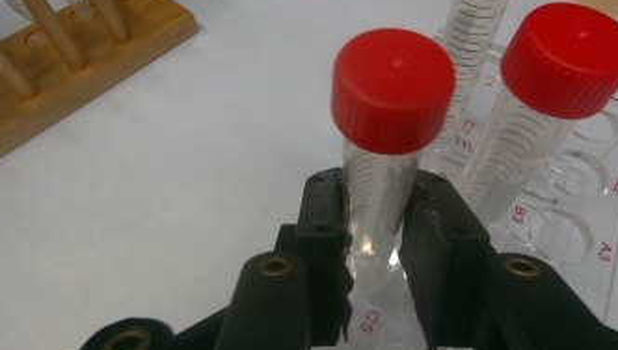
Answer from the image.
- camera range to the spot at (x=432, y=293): 7.8 centimetres
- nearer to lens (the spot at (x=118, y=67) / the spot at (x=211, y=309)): the spot at (x=211, y=309)
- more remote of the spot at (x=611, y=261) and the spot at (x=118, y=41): the spot at (x=118, y=41)
